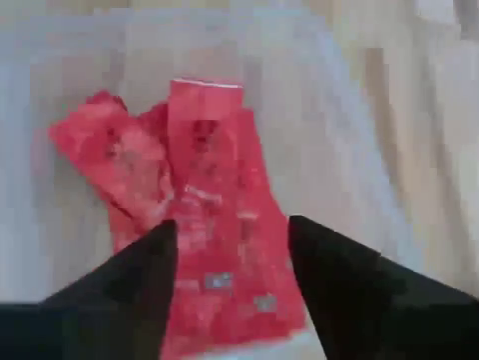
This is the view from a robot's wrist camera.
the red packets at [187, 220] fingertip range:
8cm.
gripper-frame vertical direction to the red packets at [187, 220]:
Down.
